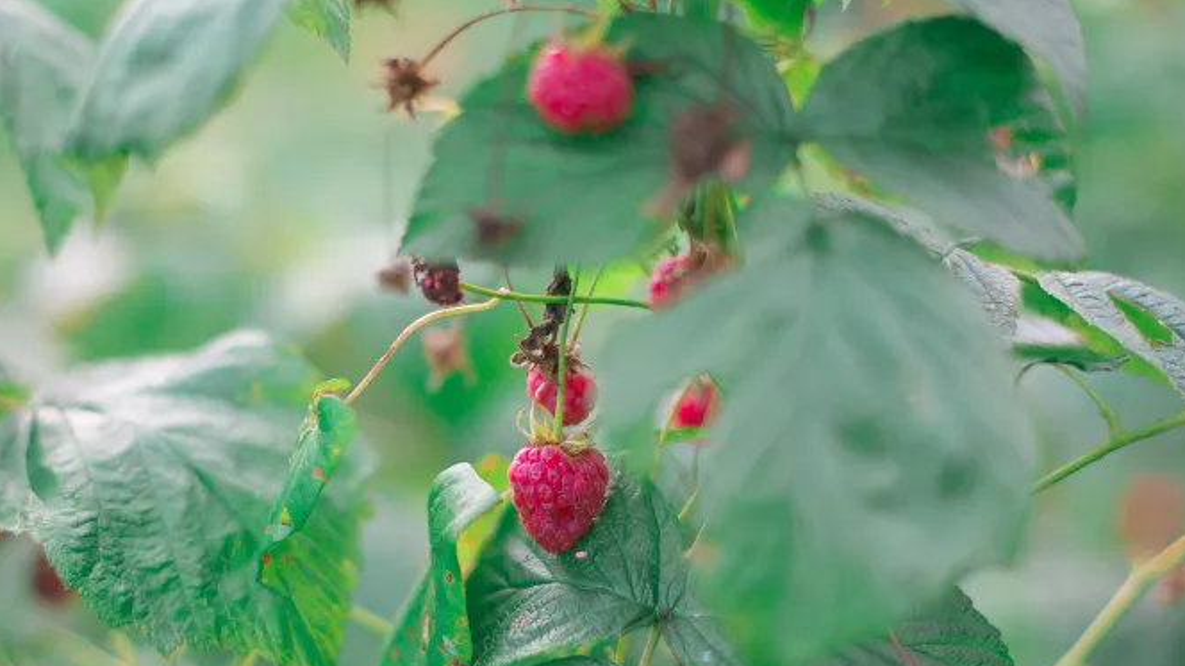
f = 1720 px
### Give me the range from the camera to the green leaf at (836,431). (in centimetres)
Looks like 23.3 cm.

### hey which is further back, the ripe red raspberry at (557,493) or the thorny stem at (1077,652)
I'd go with the thorny stem.

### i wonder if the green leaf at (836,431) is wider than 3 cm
Yes

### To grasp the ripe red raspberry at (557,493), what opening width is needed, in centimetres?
Somewhere near 1.8 cm.

